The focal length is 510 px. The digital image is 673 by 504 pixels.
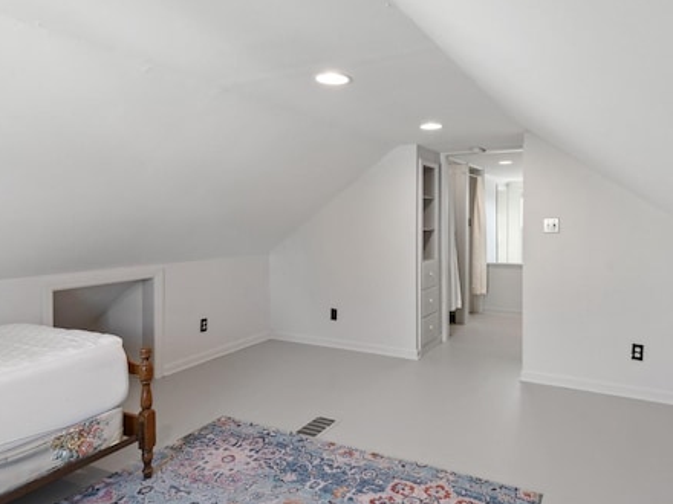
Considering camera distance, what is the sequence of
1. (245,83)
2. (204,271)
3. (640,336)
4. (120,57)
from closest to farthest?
(120,57) → (245,83) → (640,336) → (204,271)

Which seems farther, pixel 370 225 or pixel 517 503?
pixel 370 225

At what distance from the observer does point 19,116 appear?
221cm

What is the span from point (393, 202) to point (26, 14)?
317 centimetres

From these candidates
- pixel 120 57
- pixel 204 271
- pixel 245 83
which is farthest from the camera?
pixel 204 271

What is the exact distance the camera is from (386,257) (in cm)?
462

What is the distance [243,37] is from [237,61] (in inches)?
11.0

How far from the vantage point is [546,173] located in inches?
144

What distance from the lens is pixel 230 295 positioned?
4846 mm

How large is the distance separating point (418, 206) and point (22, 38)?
316cm

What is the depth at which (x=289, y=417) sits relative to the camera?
128 inches

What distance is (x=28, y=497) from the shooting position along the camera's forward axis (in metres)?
2.49

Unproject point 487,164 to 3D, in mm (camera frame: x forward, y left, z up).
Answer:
(6028, -1841, 1071)

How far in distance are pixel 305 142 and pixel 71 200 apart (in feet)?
4.88

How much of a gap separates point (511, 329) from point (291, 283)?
2.58 metres

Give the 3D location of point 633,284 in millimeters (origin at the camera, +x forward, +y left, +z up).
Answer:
(3334, -2052, -227)

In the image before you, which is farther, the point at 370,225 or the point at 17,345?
the point at 370,225

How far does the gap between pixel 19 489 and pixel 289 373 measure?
222cm

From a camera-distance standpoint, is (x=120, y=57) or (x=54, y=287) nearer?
(x=120, y=57)

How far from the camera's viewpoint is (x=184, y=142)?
9.55 feet

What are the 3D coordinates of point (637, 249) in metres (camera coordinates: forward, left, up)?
(3.31, -2.06, 0.02)

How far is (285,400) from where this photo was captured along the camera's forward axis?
3.56 meters

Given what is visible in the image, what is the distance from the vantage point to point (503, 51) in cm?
132
